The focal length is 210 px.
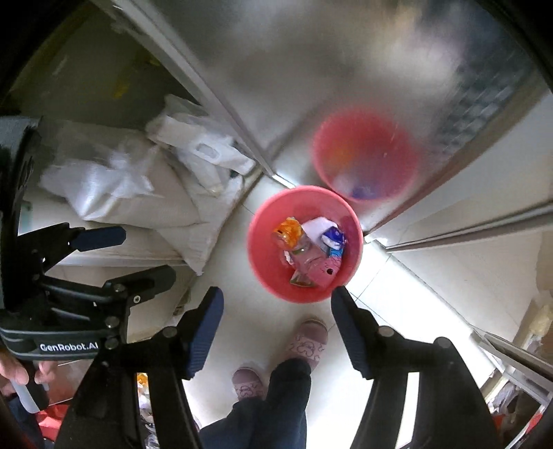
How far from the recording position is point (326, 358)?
0.550 metres

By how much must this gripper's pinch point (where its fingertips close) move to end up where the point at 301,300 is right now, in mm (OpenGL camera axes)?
(42, -88, -261)

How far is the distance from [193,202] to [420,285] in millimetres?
658

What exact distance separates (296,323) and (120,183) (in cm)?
56.0

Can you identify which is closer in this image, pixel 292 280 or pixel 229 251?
pixel 292 280

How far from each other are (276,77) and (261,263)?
32.6 cm

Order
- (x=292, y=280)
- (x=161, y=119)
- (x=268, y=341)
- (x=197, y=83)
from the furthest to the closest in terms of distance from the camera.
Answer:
1. (x=268, y=341)
2. (x=292, y=280)
3. (x=161, y=119)
4. (x=197, y=83)

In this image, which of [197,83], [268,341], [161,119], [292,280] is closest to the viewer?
[197,83]

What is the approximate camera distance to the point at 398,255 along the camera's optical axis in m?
0.479

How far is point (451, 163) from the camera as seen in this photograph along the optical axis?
10.5cm

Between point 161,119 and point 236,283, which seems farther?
point 236,283

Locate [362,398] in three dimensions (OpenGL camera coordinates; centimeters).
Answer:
(27.7, -53.9, -50.6)

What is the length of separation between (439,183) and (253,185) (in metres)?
0.557

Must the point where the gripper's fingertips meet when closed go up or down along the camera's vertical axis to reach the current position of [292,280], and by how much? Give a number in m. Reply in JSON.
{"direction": "down", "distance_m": 0.062}

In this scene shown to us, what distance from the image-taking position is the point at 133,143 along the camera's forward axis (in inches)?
11.90

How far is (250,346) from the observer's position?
60.5cm

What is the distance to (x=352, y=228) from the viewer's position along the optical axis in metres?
0.405

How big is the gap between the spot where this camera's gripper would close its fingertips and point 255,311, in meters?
0.525

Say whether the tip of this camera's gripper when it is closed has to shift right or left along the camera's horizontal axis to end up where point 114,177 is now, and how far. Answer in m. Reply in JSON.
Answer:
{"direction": "left", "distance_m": 0.275}

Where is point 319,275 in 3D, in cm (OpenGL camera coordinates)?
(8.8, -8.6, -44.9)

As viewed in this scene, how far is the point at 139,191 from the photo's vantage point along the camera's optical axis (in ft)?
1.026

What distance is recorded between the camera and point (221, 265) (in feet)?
2.130

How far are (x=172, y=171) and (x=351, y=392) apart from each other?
31.71 inches

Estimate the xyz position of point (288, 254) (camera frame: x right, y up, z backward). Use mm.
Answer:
(23, -43, -483)

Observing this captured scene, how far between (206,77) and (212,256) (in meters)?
0.546

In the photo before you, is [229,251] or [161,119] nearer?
[161,119]

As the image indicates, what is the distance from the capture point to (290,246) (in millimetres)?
469
